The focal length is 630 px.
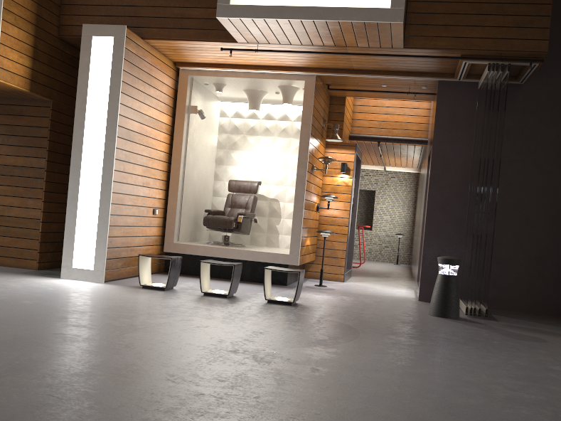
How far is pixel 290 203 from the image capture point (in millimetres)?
10584

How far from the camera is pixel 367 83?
9352 millimetres

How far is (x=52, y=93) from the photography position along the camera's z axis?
8224 millimetres

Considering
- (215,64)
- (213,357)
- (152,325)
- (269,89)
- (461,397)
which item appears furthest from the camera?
(269,89)

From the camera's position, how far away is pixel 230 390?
338 cm

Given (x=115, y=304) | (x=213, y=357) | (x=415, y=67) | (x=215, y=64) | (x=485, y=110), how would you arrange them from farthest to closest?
(x=215, y=64) → (x=415, y=67) → (x=485, y=110) → (x=115, y=304) → (x=213, y=357)

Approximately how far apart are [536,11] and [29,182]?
654 cm

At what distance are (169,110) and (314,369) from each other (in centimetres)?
590

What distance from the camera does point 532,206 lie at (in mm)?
8391

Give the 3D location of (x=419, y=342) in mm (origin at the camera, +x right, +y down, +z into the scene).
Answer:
(1198, 1135, 5394)

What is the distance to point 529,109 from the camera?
27.7 ft

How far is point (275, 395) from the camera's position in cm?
338

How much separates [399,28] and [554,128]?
302 cm

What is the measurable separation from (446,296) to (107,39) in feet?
16.4

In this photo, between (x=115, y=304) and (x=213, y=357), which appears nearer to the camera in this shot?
(x=213, y=357)

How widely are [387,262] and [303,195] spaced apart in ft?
31.9

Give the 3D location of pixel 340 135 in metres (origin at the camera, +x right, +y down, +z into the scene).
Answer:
(0.99, -1.25, 10.50)

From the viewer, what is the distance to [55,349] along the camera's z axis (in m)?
3.96

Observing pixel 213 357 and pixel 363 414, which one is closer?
pixel 363 414

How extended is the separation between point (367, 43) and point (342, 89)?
7.45 ft

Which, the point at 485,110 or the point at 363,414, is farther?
the point at 485,110

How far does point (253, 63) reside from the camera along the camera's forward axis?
877 cm

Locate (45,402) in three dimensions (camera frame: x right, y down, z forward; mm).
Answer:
(-1097, 893, 2917)
